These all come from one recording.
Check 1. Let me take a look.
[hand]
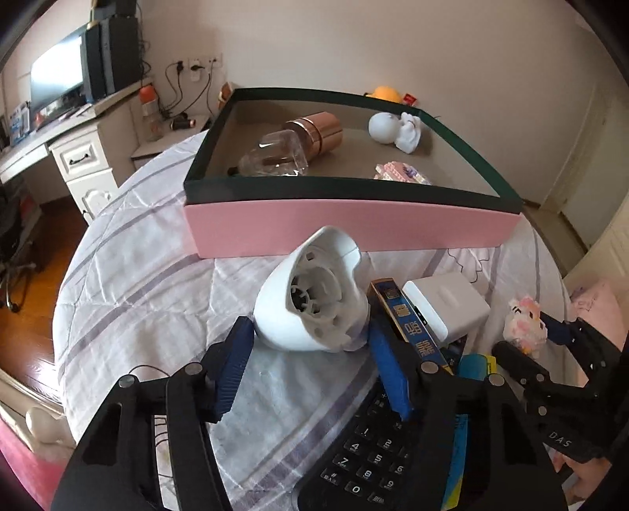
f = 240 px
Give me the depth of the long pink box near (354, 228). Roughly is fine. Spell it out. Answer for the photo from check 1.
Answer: one hundred fifty-two millimetres
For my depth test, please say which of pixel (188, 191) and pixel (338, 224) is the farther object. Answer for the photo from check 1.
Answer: pixel (338, 224)
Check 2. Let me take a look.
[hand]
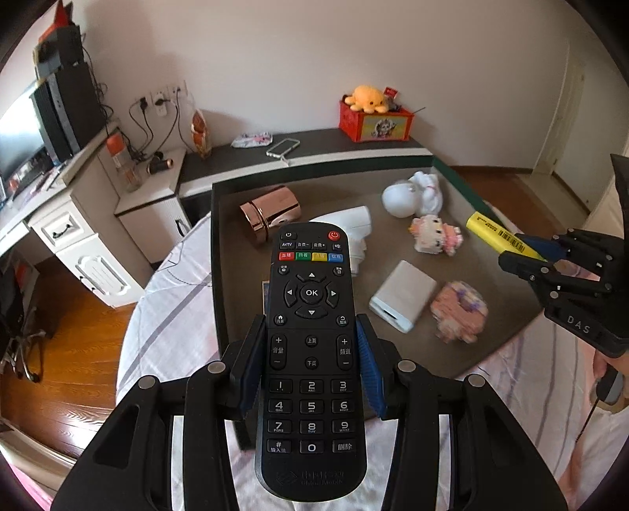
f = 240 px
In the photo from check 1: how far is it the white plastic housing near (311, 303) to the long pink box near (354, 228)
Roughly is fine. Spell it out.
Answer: sixty-seven millimetres
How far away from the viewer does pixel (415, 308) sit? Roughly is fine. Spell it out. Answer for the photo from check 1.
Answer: one hundred sixteen millimetres
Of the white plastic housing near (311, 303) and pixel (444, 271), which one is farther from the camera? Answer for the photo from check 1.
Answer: pixel (444, 271)
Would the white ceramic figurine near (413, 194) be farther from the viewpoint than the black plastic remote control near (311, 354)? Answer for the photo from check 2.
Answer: yes
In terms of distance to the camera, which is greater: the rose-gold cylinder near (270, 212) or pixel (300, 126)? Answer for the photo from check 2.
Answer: pixel (300, 126)
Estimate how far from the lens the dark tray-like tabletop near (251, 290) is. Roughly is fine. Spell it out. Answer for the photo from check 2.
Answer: two hundred eight millimetres
